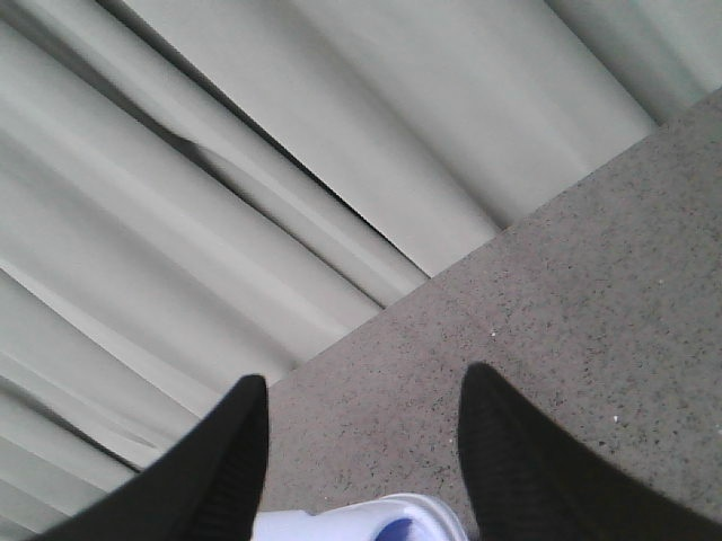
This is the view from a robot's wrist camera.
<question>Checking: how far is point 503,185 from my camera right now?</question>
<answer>About 56 centimeters from the camera.</answer>
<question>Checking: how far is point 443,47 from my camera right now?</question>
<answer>About 50 centimeters from the camera.</answer>
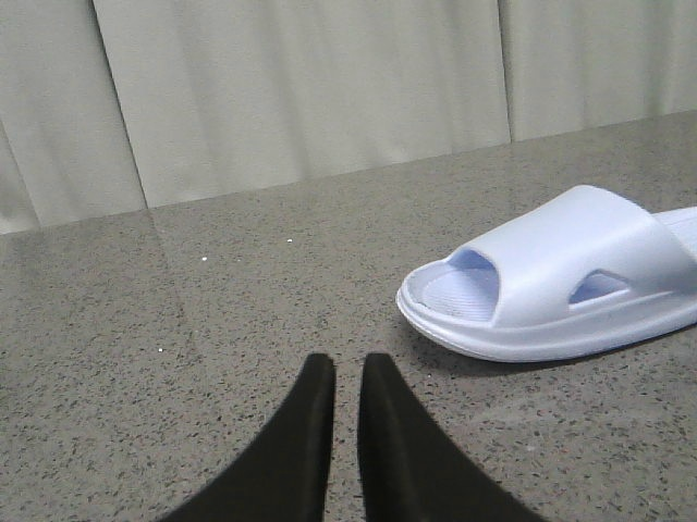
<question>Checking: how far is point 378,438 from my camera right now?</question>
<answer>About 9 centimeters from the camera.</answer>
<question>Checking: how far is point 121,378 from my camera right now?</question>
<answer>About 30 centimeters from the camera.</answer>
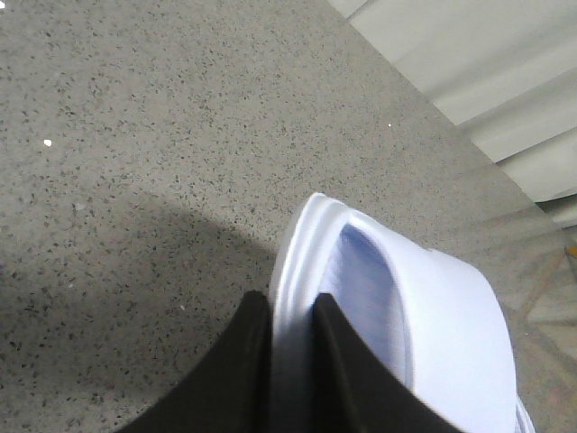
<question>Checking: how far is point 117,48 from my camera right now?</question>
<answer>About 27 centimeters from the camera.</answer>
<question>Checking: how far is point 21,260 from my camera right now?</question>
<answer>About 20 centimeters from the camera.</answer>
